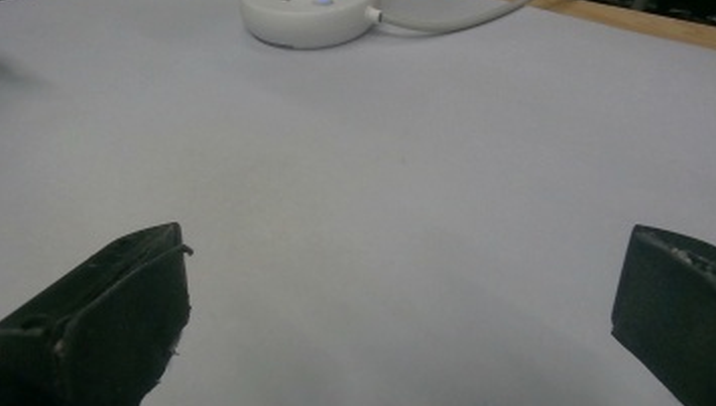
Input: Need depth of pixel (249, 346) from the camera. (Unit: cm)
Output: 17.2 centimetres.
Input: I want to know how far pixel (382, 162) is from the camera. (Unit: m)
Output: Roughly 0.251 metres.
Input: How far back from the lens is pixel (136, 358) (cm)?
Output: Estimated at 6.8 centimetres.
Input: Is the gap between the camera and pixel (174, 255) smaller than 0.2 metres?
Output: yes
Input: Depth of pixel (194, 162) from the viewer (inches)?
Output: Close to 10.0 inches.
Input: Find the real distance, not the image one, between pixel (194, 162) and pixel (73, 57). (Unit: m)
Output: Close to 0.192 metres.
